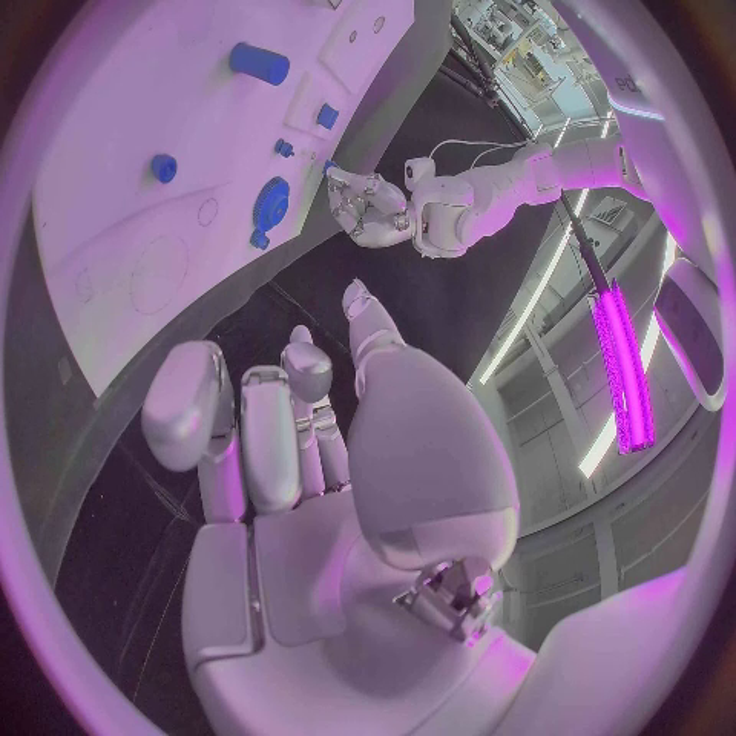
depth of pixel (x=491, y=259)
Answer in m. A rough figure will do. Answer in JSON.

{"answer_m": 1.02}

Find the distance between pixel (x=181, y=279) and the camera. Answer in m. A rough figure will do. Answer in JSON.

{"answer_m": 0.15}

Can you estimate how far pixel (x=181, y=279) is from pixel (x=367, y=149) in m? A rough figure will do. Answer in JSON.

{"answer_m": 0.49}

